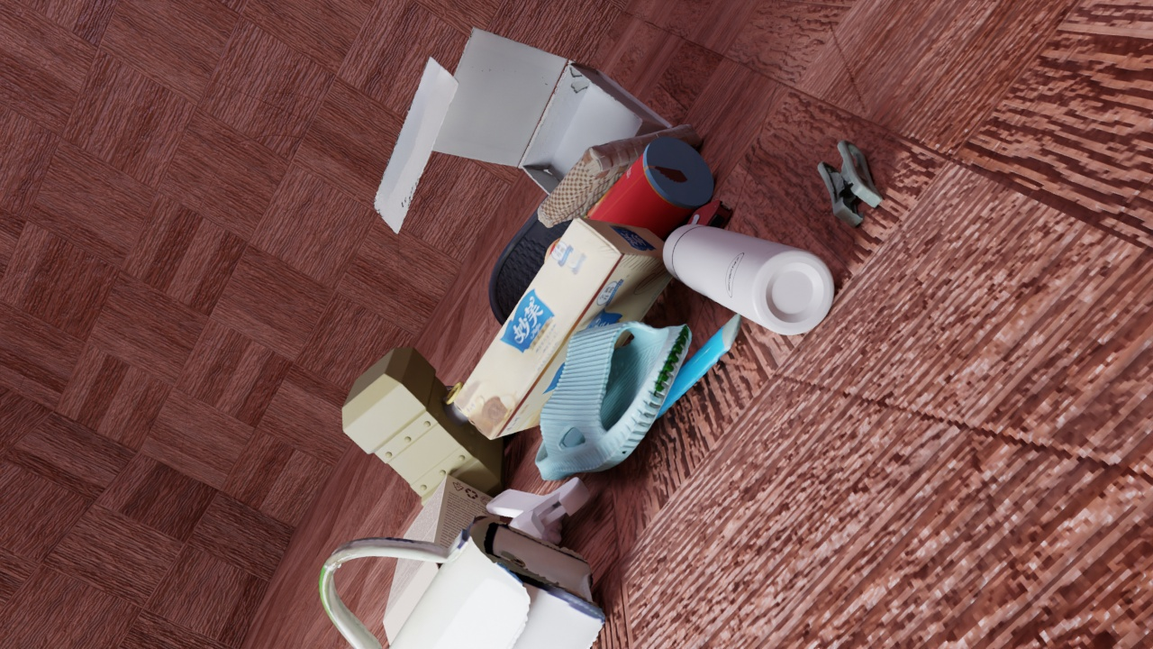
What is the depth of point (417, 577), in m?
0.783
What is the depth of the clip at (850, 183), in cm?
54.4
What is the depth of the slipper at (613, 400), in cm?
67.8
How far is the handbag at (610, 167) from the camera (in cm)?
94.1
